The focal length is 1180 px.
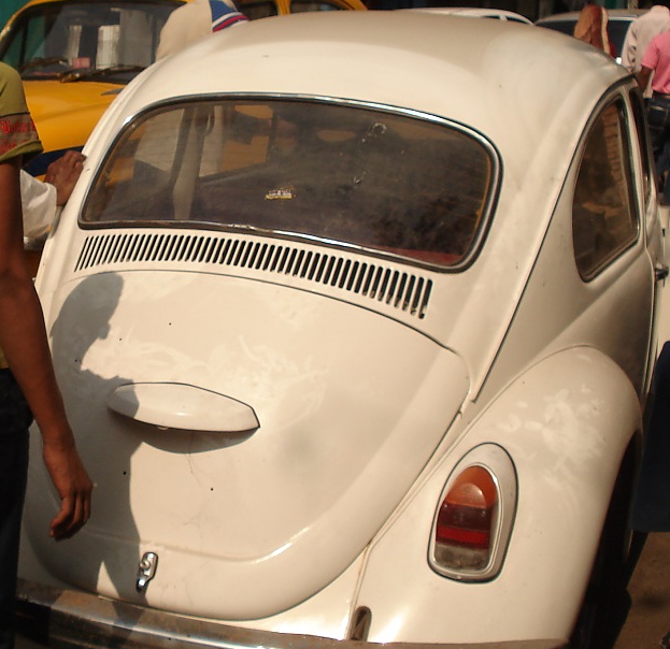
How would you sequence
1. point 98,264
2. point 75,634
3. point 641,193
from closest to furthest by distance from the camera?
point 75,634
point 98,264
point 641,193

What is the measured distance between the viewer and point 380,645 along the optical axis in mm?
2628

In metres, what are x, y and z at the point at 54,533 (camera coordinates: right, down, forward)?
(-0.60, 0.45, 2.52)

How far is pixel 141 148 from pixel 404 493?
165 centimetres

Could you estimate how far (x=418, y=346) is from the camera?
3155 mm

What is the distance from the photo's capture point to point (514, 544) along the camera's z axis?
2.80 m

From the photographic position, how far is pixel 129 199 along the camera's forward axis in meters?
3.82

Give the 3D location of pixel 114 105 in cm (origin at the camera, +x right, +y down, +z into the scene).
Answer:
(-80, -79, 426)

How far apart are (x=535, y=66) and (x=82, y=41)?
4057 millimetres

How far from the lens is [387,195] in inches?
139

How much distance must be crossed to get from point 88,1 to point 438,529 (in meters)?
5.41

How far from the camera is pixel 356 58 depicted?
3839mm

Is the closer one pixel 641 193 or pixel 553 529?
pixel 553 529

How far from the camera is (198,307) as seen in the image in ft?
10.6

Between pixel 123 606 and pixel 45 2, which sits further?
pixel 45 2

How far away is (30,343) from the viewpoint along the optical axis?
2.33 meters

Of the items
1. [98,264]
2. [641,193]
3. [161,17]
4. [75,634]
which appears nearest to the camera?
[75,634]

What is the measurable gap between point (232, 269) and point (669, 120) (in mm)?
6688

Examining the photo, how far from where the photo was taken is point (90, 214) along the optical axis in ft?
12.5

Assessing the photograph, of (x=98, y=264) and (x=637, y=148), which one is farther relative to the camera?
(x=637, y=148)

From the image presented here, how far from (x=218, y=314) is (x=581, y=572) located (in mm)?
1166

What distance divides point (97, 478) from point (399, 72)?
5.36ft

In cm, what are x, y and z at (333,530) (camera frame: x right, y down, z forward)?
(0, 50, 286)
